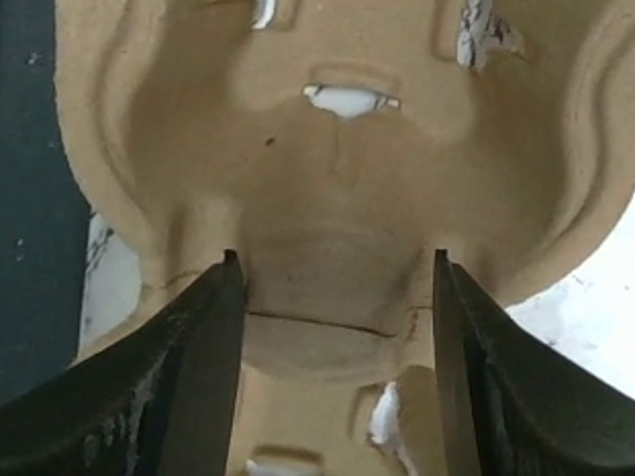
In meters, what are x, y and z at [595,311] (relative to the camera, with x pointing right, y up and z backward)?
(0.072, -0.019, -0.204)

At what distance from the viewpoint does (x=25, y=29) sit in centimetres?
17.8

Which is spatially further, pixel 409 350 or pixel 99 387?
pixel 409 350

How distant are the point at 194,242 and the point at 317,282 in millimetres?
24

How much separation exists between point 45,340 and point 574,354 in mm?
139

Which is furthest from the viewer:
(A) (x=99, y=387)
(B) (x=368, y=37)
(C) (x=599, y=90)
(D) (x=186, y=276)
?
(B) (x=368, y=37)

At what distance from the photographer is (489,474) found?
0.276 feet

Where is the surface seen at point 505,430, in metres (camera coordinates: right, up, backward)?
(0.018, -0.018, -0.077)

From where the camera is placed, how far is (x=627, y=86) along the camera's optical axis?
127 mm

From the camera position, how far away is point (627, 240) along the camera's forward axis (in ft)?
0.64

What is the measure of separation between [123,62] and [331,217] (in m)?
0.05

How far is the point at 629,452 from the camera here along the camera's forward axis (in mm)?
65

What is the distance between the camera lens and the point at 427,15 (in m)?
0.17

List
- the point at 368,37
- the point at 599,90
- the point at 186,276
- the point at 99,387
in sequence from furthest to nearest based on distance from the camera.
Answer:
the point at 368,37 → the point at 186,276 → the point at 599,90 → the point at 99,387

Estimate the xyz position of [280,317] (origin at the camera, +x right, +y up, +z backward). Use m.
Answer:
(-0.007, -0.015, -0.155)

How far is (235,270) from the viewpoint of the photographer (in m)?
0.14

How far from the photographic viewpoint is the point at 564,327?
207mm

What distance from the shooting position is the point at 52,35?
0.18m

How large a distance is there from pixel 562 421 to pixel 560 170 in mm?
73

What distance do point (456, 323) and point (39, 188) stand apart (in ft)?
0.40

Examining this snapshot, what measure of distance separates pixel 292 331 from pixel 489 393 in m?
0.07

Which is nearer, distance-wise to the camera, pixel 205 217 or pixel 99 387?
pixel 99 387

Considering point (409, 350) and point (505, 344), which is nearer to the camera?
point (505, 344)
